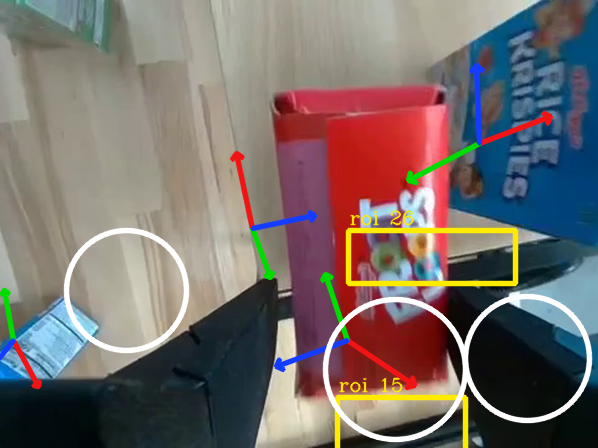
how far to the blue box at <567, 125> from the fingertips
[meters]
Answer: The gap is 0.077 m.
